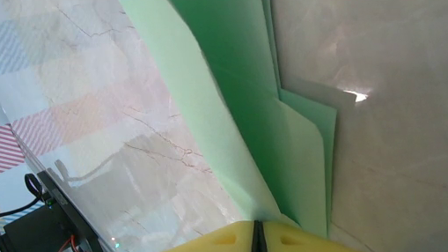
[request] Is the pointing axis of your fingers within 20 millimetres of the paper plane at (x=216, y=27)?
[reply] no
